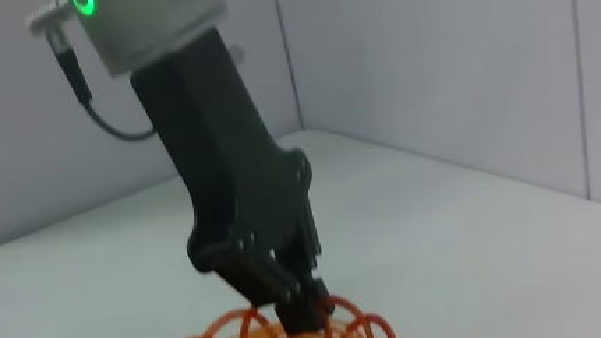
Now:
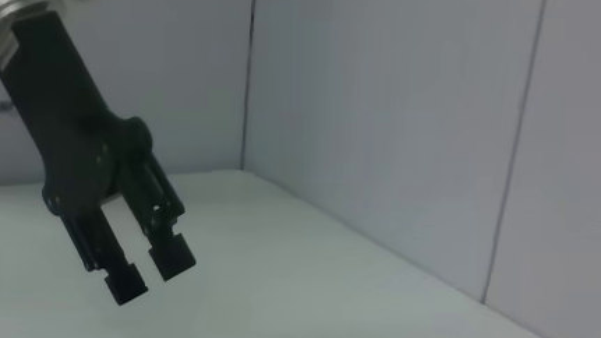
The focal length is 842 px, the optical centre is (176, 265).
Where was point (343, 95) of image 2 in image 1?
[383, 27]
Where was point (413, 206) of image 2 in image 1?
[487, 118]
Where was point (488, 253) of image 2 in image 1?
[579, 145]
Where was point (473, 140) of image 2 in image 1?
[530, 35]
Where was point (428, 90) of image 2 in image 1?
out of view
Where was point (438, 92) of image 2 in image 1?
out of view
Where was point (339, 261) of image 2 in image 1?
[426, 196]
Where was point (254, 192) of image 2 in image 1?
[321, 148]
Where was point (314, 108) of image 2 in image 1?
[357, 48]
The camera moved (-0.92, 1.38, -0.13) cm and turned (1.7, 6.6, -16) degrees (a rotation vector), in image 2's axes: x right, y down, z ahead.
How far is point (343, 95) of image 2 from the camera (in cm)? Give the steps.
Match in image 1: (383, 27)
Lens distortion: small
Without the rotation = (383, 27) rotated by (-1.7, -6.6, 16) degrees = (335, 110)
Shift in y = 110 - 95 = 15 px
Pixels from centre = 110 - 265 = -155 px
Depth = (focal length × move down - pixels from centre × move ahead) / shift = (842 × 1.38 - (-155) × (-0.13)) / 15 = (1161.96 - 20.15) / 15 = 1141.81 / 15 = 76.1 cm
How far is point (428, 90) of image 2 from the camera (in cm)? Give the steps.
Match in image 1: out of view, so can't triangulate
Depth by eye ≈ 66.4 cm
